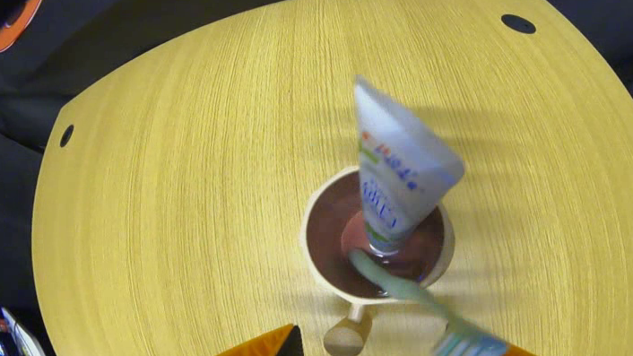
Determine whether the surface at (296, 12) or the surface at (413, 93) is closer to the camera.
I'd say the surface at (413, 93).
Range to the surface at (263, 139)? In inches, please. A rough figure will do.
The depth is 12 in.
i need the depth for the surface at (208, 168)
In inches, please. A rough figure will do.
That's 12 in.
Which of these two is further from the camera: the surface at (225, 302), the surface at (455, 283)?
The surface at (225, 302) is the more distant one.
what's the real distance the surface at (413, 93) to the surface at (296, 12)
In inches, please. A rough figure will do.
10 in or so.
